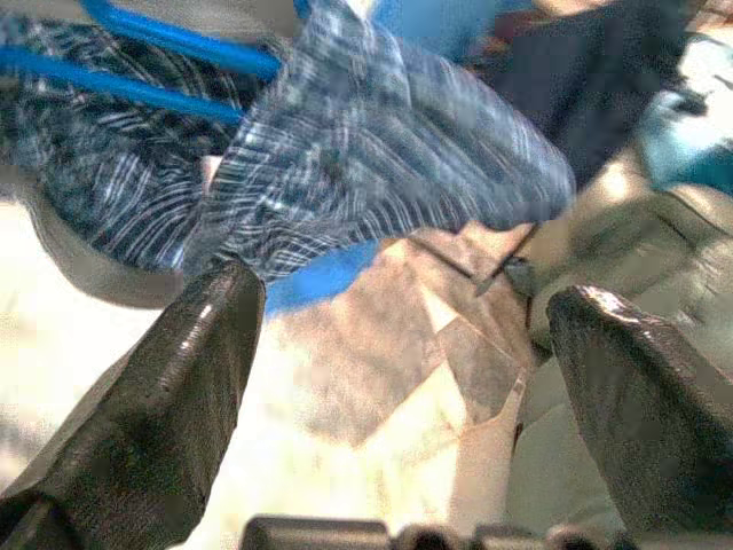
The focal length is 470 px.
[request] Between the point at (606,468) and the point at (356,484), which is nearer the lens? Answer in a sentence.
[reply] That's the point at (606,468).
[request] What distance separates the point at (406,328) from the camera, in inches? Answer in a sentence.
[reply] The point at (406,328) sits about 42.9 inches away.
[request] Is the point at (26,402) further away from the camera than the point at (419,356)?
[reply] no
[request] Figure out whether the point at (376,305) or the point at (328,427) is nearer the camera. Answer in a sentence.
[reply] That would be the point at (328,427).
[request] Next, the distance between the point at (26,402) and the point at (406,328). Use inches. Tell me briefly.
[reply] roughly 28.4 inches
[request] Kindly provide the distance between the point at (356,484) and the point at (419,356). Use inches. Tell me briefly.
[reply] Close to 12.7 inches.
